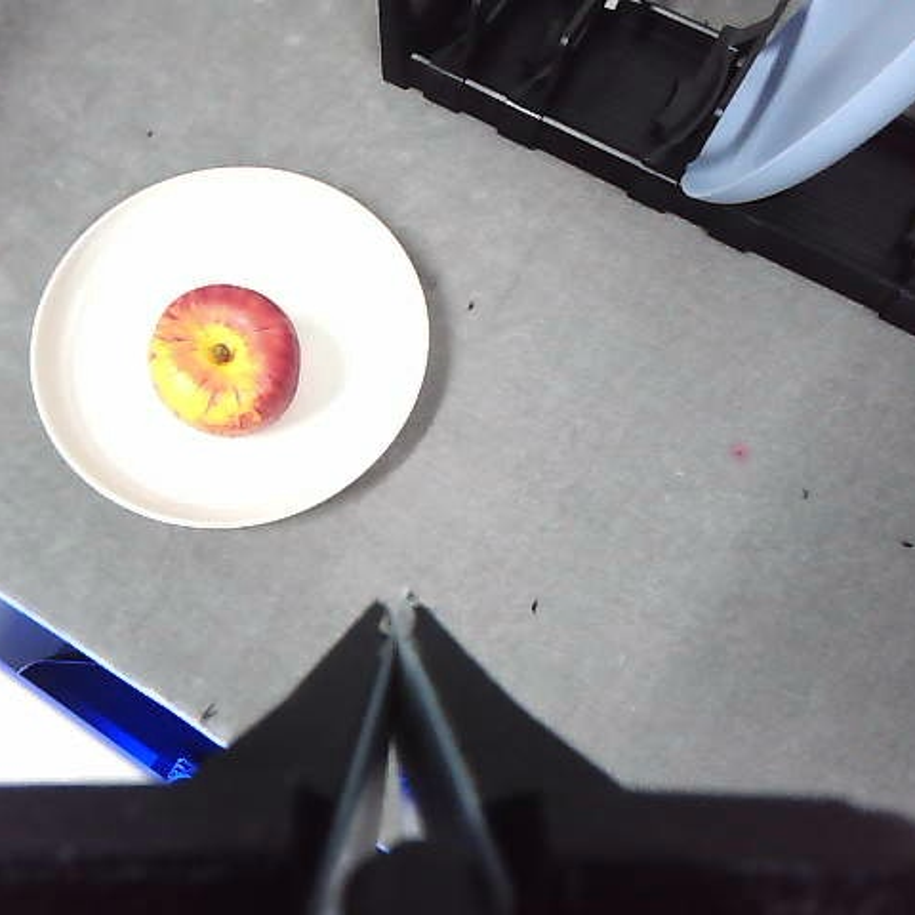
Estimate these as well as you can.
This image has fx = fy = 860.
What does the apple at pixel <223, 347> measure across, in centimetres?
About 6.7 centimetres.

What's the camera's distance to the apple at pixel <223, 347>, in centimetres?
About 39.3 centimetres.

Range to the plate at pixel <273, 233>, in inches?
About 18.9 inches.

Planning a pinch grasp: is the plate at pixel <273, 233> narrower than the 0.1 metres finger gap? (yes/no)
No.

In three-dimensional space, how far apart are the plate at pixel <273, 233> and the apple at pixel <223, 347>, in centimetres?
About 11.6 centimetres.

